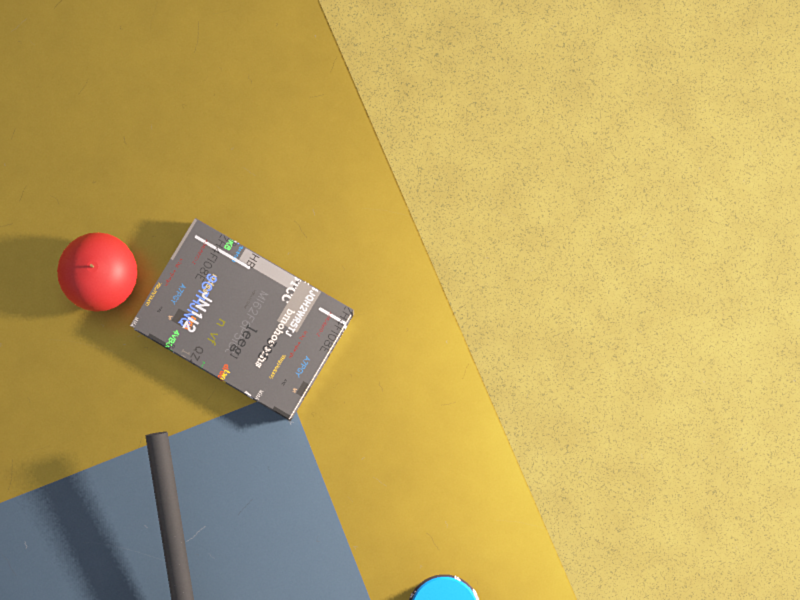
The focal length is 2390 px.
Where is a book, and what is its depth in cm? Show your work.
Pixel: (242, 319)
Edges: (162, 272), (322, 365)
Size in pixels = √((322 − 162)² + (365 − 272)²) = 185 px
Real size ≈ 18.4 cm
Distance = focal length × real size ÷ size in pixels = 2390 × 18.4 ÷ 185 = 237.7 cm
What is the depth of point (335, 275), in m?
2.406
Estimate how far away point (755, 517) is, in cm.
317.8
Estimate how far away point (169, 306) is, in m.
2.367
